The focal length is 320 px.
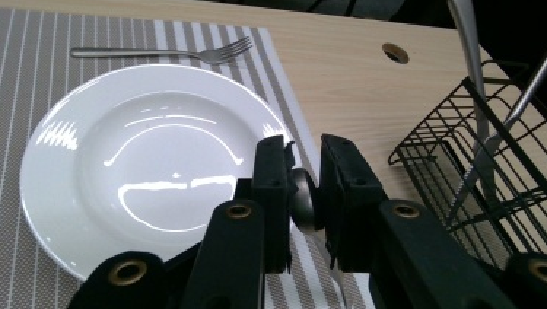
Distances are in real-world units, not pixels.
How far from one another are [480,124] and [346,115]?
0.151 m

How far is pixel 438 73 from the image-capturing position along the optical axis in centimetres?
51.7

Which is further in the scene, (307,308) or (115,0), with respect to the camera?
(115,0)

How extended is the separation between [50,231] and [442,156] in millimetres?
414

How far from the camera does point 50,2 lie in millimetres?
354

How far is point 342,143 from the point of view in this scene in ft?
0.332

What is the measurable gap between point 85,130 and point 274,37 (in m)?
0.280

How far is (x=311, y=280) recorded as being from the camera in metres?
0.269

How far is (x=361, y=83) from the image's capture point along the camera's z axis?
1.440 ft

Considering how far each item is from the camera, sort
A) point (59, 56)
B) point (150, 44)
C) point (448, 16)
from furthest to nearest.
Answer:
point (448, 16), point (150, 44), point (59, 56)

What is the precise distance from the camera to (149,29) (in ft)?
1.233

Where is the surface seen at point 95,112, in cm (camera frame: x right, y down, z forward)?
(-14.8, -3.5, 26.4)

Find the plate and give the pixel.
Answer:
[114,169]

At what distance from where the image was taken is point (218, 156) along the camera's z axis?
30.1 cm

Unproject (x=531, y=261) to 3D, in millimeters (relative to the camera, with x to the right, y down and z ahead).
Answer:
(48, 20, 58)

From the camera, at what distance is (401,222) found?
6.8 centimetres

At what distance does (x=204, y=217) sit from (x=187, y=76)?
0.452ft

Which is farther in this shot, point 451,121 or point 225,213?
point 451,121
